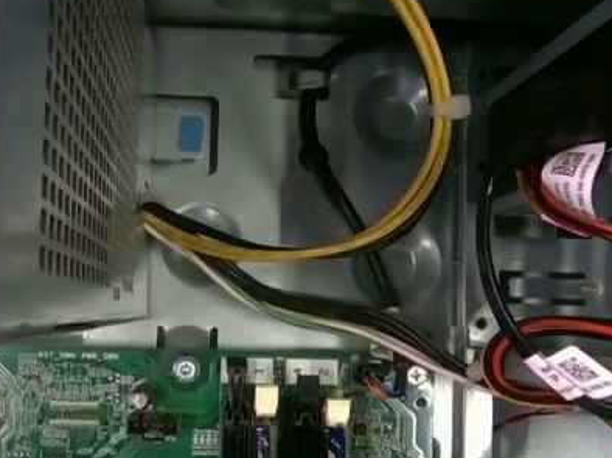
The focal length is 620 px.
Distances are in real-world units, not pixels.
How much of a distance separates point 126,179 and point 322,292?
8.5 cm

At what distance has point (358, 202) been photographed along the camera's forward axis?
0.698ft

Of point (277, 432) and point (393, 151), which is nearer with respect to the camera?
point (277, 432)

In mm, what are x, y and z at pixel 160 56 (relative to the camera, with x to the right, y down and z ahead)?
(-49, -58, 207)

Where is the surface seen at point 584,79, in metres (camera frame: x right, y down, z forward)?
(0.068, -0.036, 0.164)

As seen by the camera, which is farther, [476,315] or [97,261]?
[476,315]

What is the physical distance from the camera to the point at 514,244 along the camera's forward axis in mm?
215

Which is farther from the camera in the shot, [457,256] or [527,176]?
[457,256]

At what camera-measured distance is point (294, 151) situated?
0.695 ft

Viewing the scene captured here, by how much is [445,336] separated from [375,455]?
0.153 feet

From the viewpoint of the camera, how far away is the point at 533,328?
16.6 cm

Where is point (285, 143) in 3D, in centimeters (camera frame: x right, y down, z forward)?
(-0.7, -2.8, 21.2)

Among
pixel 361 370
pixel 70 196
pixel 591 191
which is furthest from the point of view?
pixel 361 370

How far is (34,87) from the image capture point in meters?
0.063

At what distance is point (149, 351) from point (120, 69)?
0.091 metres

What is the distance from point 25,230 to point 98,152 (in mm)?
47

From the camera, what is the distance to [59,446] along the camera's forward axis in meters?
0.176

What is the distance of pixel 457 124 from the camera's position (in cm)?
22.0

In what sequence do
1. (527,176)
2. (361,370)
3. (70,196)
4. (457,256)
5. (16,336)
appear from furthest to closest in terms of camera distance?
(457,256)
(361,370)
(527,176)
(70,196)
(16,336)

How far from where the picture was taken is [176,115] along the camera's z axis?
0.206 m

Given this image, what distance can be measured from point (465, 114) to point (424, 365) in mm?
81

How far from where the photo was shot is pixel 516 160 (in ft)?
0.563

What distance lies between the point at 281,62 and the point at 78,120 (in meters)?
0.135
